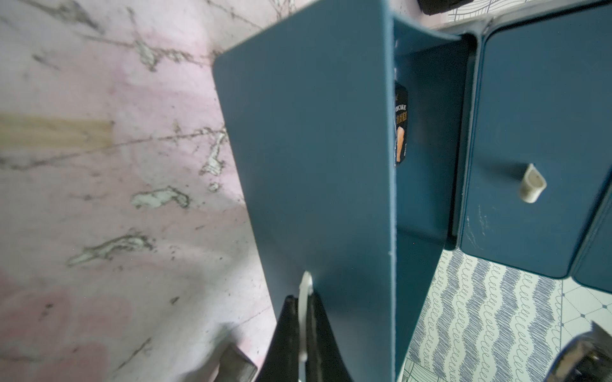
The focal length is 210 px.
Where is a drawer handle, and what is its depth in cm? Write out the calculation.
Pixel: (534, 185)
Endpoints: (525, 201), (539, 171)
Apparent size = √((539 − 525)² + (201 − 171)²) = 33 px
True size ≈ 2.2 cm
Distance from the camera = focal length × true size ÷ apparent size = 210 × 2.2 ÷ 33 = 14.0 cm
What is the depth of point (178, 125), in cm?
7.8
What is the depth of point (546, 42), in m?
0.12
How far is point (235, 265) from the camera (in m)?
0.10
